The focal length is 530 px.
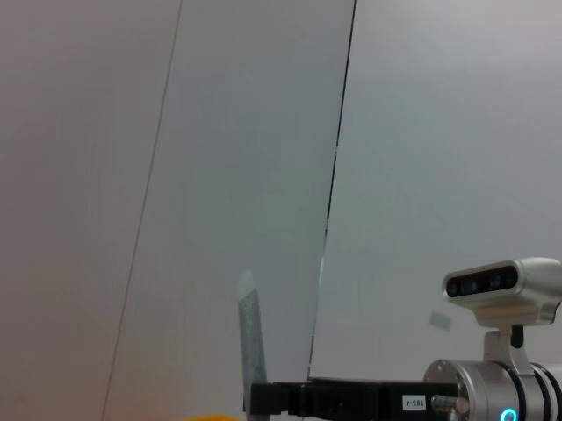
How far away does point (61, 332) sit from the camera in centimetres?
48.8

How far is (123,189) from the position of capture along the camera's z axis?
54.1 centimetres

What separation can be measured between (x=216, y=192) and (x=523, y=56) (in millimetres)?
515

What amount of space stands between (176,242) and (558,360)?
0.513 metres

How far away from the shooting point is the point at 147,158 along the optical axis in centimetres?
56.7

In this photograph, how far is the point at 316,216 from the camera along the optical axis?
0.869 metres

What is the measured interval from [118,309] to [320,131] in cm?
46.9

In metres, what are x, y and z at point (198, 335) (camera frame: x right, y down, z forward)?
(-0.091, 0.146, 0.637)

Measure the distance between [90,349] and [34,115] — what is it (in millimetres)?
223

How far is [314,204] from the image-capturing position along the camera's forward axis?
86.3cm

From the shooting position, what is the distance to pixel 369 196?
87.5 centimetres

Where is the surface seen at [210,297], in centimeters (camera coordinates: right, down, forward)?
(-7.9, 10.4, 65.4)

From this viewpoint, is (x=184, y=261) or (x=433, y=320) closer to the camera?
(x=184, y=261)

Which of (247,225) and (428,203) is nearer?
(247,225)

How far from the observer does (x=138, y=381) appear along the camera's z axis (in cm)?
56.3

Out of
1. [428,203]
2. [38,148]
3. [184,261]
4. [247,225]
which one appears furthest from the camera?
[428,203]

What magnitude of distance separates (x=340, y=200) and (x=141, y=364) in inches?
17.87

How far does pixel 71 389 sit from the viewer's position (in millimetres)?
498

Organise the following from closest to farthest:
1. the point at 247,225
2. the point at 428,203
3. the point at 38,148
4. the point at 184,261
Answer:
the point at 38,148 < the point at 184,261 < the point at 247,225 < the point at 428,203

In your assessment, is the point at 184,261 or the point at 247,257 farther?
the point at 247,257

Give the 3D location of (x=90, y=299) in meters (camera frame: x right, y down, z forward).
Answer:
(-0.175, 0.083, 0.512)

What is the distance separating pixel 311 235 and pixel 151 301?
0.345m

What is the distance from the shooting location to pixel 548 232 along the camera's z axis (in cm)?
74.0
